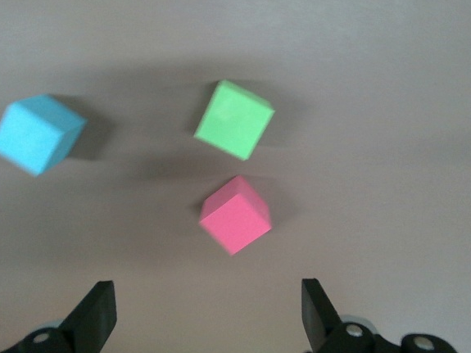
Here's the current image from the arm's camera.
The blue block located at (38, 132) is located 28.6 centimetres from the end effector's fingertips.
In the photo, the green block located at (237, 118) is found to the right of the gripper.
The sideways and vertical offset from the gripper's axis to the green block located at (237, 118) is 2.0 centimetres right and 9.2 centimetres up.
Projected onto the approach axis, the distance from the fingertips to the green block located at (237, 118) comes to 19.1 centimetres.
